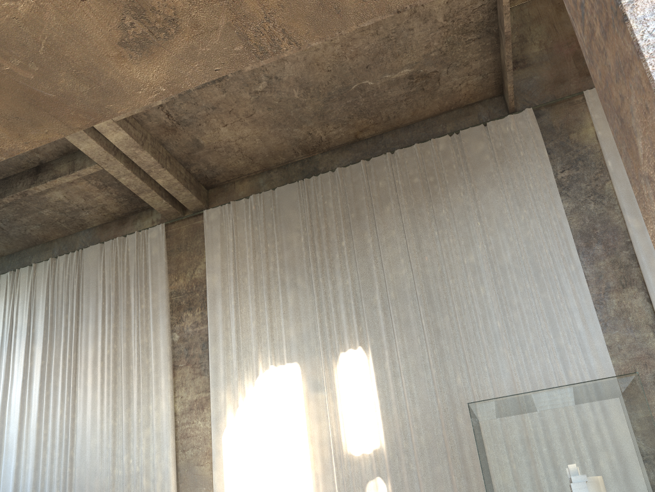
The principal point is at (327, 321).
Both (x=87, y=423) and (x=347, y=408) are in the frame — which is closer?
(x=347, y=408)

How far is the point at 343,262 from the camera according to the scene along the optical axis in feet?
39.1

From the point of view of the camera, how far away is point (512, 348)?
10.2 meters

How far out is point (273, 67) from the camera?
10.6 m

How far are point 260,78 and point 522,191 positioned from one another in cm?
554

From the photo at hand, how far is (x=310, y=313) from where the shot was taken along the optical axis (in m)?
11.8

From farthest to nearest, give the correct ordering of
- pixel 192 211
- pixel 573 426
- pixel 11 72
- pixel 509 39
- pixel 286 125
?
pixel 573 426, pixel 192 211, pixel 286 125, pixel 509 39, pixel 11 72

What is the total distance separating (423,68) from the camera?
11075 millimetres

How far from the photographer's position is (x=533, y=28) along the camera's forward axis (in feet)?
40.2

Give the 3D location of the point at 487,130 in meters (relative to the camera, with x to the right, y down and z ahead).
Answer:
(3.35, -4.01, 11.77)

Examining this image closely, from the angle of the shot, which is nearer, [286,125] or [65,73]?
[65,73]

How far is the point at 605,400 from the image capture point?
53.2 m

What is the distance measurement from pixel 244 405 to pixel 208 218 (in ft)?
15.4

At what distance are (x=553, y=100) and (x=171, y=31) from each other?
34.2ft

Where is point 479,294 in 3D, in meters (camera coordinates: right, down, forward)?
(2.89, -0.53, 10.70)

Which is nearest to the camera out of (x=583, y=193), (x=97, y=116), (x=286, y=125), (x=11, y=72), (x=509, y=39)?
(x=11, y=72)

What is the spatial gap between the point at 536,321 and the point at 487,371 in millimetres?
1263

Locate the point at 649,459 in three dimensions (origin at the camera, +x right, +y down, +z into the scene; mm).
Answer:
(25076, 10691, 43767)

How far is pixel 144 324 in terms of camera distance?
1310 centimetres

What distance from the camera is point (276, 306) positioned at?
12094mm

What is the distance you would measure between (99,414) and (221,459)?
3366 mm

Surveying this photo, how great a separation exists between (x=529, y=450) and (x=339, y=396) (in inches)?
2050

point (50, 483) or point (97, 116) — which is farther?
point (50, 483)
